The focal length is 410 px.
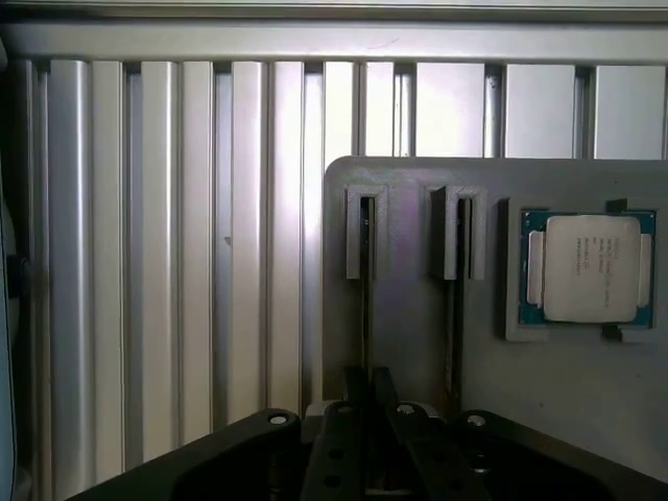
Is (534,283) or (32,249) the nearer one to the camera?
(534,283)

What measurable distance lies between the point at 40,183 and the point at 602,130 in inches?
9.95

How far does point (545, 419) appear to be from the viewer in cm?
17.5

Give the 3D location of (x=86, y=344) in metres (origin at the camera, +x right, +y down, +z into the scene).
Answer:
(-0.112, 0.041, 0.184)

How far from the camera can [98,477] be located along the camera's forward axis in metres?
0.186

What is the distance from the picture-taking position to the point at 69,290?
0.184 meters

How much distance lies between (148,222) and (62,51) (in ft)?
0.278

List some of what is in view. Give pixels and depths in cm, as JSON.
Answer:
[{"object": "processor chip", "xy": [589, 268], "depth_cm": 15.9}, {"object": "ram", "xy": [366, 261], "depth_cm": 15.5}, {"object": "grey holder", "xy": [418, 344], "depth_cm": 17.4}]

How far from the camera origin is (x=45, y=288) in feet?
0.603

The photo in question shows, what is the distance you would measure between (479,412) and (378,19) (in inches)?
6.53

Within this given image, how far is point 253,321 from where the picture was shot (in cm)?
18.5

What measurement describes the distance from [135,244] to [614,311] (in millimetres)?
204

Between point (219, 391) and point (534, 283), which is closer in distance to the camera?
point (534, 283)

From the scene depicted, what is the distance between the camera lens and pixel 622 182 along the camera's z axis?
17.1 cm

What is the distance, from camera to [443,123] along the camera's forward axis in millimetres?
180

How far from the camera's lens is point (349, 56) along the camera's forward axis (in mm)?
180

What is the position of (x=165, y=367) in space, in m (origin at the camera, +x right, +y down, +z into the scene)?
(-0.076, 0.051, 0.185)
